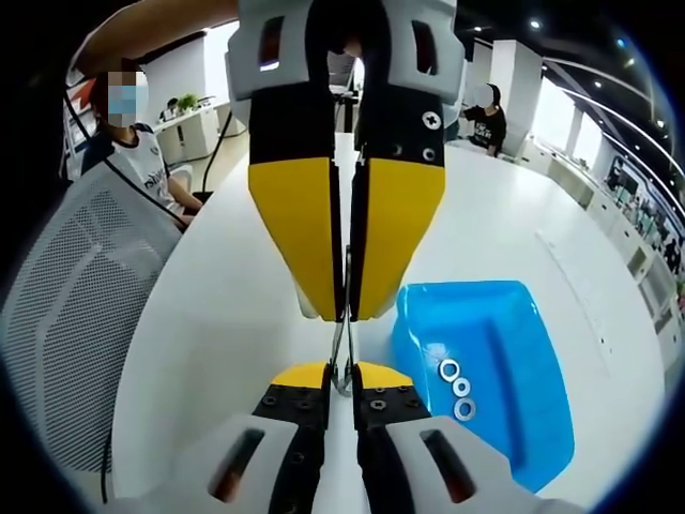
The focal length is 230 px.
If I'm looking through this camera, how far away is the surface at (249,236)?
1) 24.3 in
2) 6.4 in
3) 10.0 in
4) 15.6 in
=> 3)
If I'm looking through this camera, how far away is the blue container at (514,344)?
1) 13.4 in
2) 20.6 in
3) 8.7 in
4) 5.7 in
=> 4)
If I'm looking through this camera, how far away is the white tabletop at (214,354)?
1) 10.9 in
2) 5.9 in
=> 2)
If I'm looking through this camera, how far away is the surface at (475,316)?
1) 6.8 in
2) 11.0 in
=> 1)
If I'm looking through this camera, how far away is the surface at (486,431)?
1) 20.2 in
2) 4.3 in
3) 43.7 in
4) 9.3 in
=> 2)
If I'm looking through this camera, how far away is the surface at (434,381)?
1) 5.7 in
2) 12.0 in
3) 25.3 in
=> 1)
